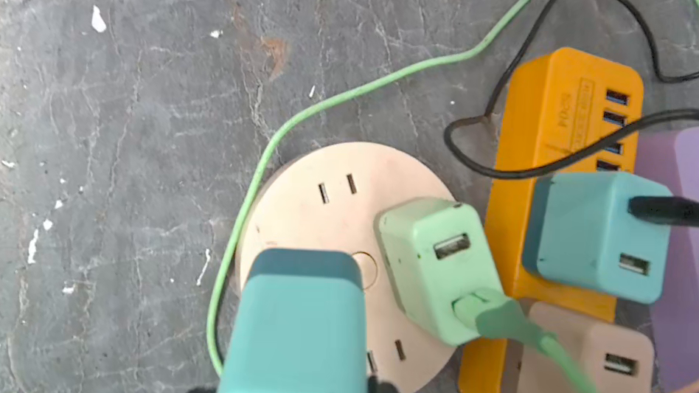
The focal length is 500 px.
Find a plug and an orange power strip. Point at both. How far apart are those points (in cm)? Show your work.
Plug: at (593, 248), depth ≈ 17.4 cm
Orange power strip: at (574, 94), depth ≈ 22.6 cm
Offset across the image ≈ 5.8 cm
Depth offset = 22.6 - 17.4 = 5.2 cm
Distance = √(offset across the image² + depth offset²) = √(5.8² + 5.2²) = 7.8 cm
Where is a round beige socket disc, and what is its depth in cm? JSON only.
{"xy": [323, 198], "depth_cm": 20.5}
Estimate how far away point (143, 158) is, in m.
0.226
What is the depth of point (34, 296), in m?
0.213
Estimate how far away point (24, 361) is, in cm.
20.9
